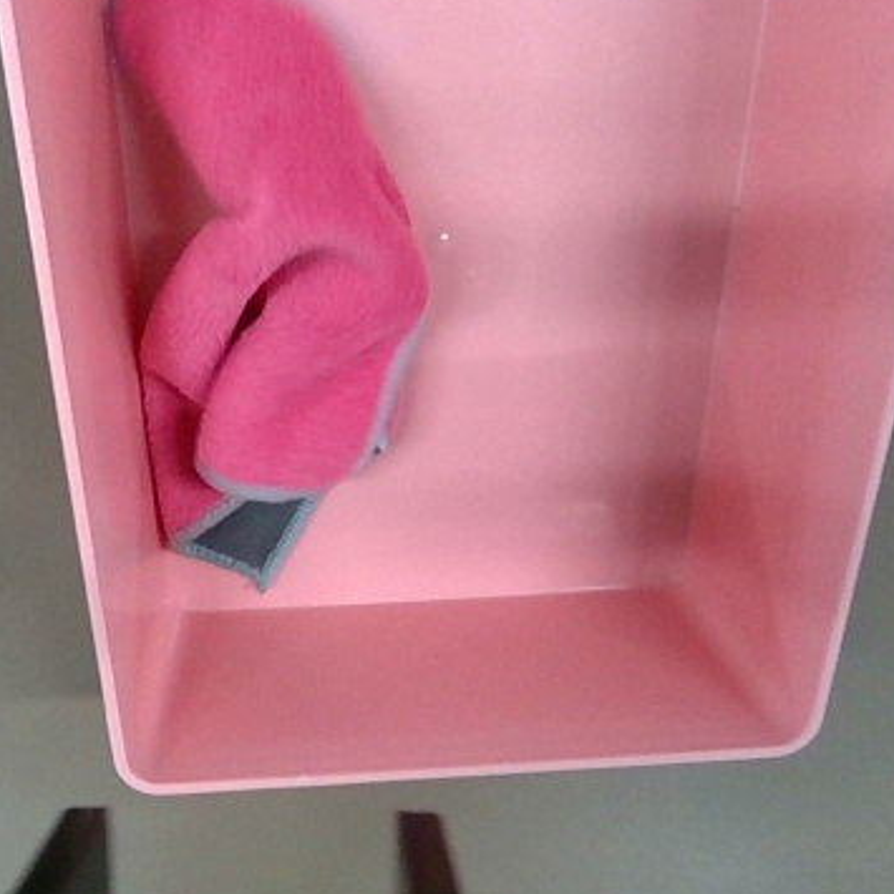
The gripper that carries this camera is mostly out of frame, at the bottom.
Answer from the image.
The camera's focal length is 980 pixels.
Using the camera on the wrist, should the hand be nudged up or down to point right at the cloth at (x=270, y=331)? up
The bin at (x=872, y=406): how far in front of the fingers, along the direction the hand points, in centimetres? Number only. 13.7
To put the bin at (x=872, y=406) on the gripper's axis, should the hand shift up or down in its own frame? up
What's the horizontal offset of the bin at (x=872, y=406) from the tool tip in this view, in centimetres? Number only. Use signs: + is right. 17.8
